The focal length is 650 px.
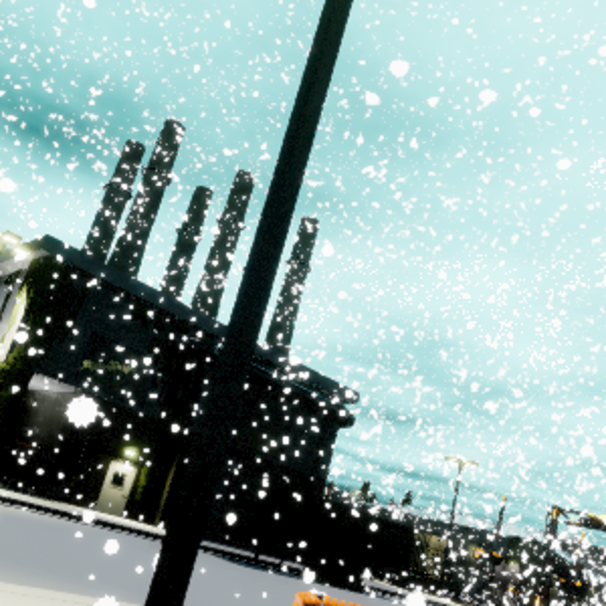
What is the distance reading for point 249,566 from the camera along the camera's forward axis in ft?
89.8

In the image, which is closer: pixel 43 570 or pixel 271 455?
pixel 43 570

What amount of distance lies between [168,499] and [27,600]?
25549mm

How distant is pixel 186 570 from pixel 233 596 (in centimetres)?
1274

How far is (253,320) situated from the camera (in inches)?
186

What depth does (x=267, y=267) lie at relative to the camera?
485cm

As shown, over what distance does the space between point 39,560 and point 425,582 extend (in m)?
42.5

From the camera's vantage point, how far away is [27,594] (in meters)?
7.59

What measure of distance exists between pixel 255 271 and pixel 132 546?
18823 millimetres

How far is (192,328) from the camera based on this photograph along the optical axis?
33.7m

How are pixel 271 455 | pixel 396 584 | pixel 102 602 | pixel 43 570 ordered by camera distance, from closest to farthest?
pixel 102 602, pixel 43 570, pixel 271 455, pixel 396 584

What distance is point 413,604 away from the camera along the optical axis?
473cm

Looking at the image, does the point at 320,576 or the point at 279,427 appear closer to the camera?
the point at 320,576

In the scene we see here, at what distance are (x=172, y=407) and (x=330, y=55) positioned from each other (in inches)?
1147

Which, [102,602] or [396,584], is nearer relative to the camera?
[102,602]

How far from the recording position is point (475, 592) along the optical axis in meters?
43.4

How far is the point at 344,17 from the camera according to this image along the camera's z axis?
5.69 meters

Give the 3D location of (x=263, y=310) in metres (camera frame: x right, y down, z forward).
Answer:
(-0.31, 0.05, 4.79)

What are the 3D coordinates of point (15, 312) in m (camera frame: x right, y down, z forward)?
(-12.69, 0.41, 27.48)

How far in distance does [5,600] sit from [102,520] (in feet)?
62.4

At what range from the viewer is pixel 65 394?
31.4 metres

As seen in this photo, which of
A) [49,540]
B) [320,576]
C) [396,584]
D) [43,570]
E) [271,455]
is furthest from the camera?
[396,584]

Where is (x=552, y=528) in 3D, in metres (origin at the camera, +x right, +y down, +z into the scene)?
(19.36, 17.69, 52.68)
